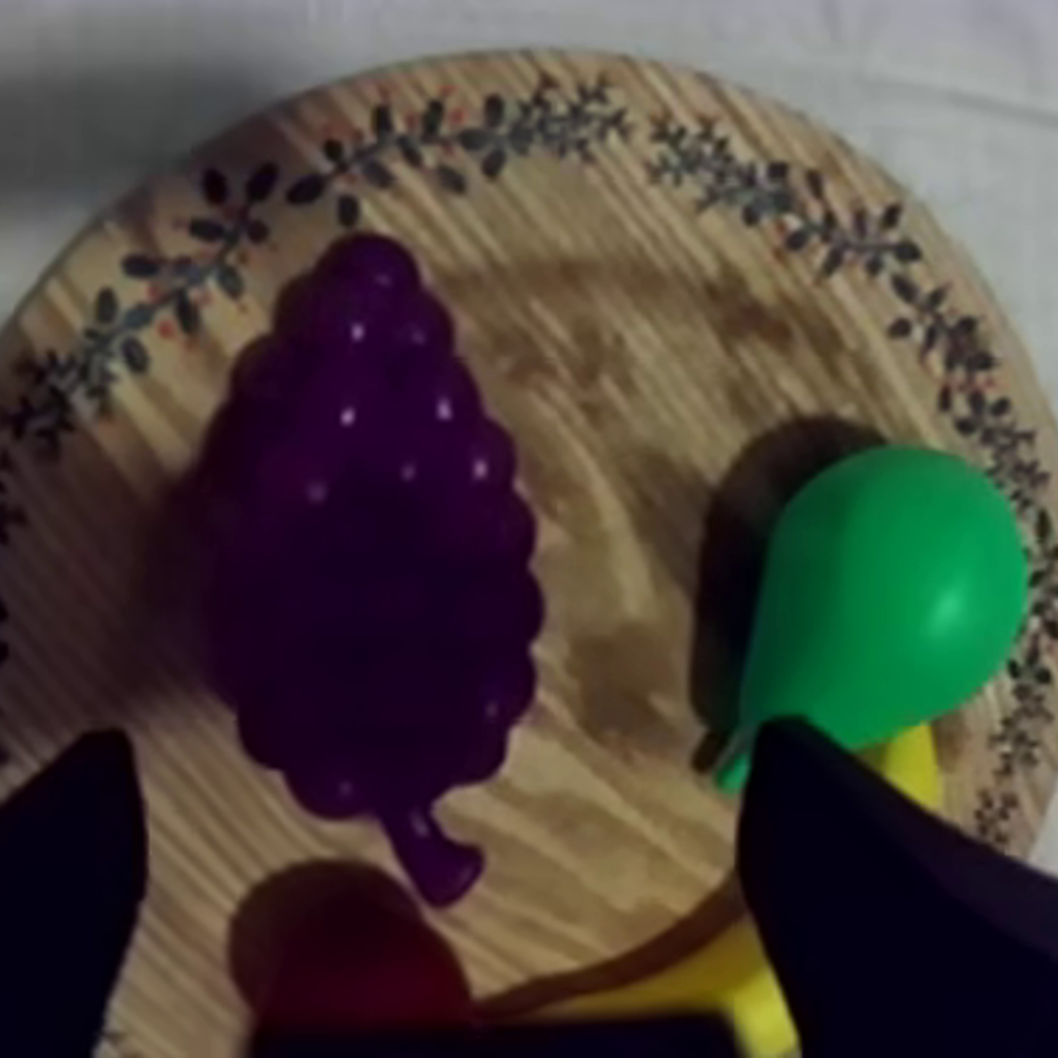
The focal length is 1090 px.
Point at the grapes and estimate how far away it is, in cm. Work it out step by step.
Pixel: (375, 536)
Edge pixels: (206, 666), (528, 505)
Apparent span = sqrt((528 - 206)^2 + (666 - 505)^2) = 360 px
True span: about 7.2 cm
Distance = focal length * true span / apparent span = 1090 * 7.2 / 360 = 21.8 cm
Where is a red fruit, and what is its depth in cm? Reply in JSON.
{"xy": [344, 969], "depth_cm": 23.0}
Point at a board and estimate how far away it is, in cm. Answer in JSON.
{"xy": [657, 279], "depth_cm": 25.6}
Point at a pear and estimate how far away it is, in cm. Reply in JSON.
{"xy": [893, 592], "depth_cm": 22.3}
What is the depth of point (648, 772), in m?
0.278
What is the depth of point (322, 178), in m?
0.233
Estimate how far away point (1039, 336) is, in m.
0.288
